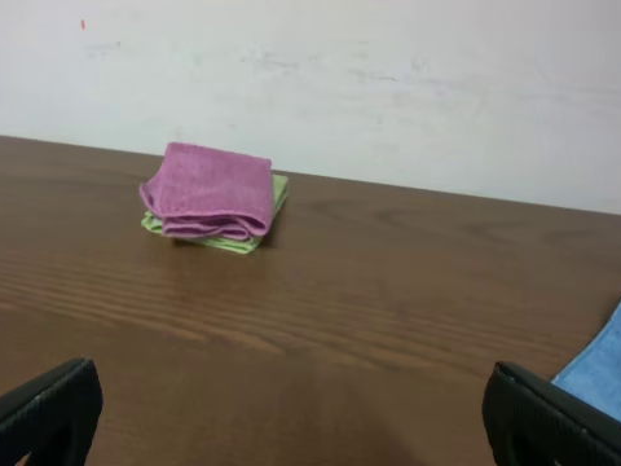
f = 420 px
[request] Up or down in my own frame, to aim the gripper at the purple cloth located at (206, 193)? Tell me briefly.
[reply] Go down.
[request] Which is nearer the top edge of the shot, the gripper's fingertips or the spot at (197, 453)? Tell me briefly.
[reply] The gripper's fingertips are closer to the top edge than the spot at (197, 453).
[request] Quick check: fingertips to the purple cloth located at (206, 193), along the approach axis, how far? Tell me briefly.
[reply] That'd be 32.6 centimeters.
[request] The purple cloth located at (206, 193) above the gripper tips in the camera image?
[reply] Yes.
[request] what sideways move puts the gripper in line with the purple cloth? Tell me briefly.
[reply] Roughly 8.4 centimeters left for the purple cloth.
